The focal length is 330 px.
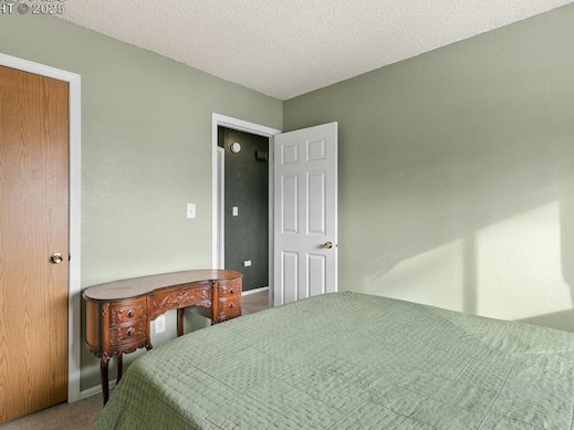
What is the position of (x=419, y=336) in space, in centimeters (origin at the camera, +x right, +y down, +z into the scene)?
(52, 48, 132)

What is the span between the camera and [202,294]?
93.0 inches

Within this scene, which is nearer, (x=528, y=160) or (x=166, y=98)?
(x=528, y=160)

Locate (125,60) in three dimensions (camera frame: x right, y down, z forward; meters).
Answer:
(-1.18, -1.14, 2.42)

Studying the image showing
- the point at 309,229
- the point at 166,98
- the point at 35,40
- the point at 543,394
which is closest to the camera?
the point at 543,394

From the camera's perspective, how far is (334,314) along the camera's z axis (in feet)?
5.21

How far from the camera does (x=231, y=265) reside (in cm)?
469

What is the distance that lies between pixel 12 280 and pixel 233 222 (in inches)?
116

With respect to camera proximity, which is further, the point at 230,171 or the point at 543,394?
the point at 230,171

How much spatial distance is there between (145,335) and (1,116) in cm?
152

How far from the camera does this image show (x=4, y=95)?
6.25ft

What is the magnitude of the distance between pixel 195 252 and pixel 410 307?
5.99 feet

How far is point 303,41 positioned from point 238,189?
2.67 metres

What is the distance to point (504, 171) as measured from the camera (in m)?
2.27

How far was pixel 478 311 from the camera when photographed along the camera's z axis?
93.7 inches

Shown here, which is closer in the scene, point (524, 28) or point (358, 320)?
point (358, 320)

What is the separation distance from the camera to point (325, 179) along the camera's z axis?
3.14 m

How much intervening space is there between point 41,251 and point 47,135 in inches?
28.4

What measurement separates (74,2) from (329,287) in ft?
9.17

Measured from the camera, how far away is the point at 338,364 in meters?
1.07

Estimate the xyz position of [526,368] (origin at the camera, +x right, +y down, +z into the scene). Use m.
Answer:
(0.75, 0.48, 1.06)

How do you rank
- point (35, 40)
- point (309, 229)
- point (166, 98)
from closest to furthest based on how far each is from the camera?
1. point (35, 40)
2. point (166, 98)
3. point (309, 229)

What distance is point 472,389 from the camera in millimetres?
925
